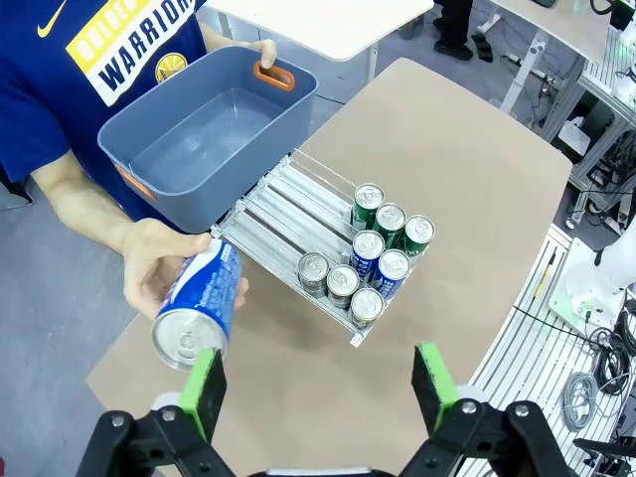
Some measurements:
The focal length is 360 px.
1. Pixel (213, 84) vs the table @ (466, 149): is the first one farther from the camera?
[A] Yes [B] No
[B]
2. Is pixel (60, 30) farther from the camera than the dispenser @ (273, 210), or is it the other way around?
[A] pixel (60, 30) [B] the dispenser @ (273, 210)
[B]
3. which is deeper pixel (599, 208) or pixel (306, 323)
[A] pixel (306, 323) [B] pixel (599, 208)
[B]
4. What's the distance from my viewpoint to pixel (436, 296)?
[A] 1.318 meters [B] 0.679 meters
[B]
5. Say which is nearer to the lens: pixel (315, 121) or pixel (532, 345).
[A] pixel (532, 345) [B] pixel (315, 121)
[A]
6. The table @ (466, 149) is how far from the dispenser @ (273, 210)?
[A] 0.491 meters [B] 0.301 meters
[A]
